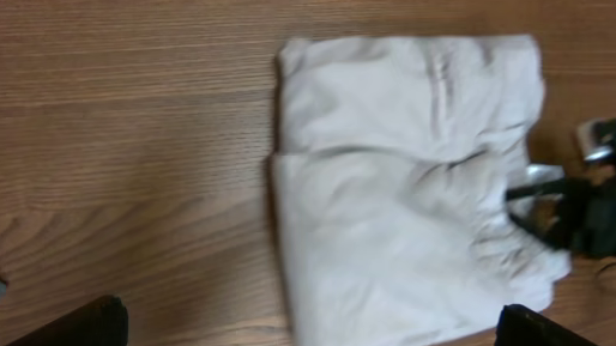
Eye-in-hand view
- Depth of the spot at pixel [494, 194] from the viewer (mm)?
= 379
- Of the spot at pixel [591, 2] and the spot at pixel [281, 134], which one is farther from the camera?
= spot at pixel [591, 2]
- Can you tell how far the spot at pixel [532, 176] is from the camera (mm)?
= 398
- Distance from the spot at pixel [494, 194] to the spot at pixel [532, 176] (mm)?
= 56
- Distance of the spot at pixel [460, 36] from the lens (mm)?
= 418
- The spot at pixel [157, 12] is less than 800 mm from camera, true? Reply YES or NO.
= YES
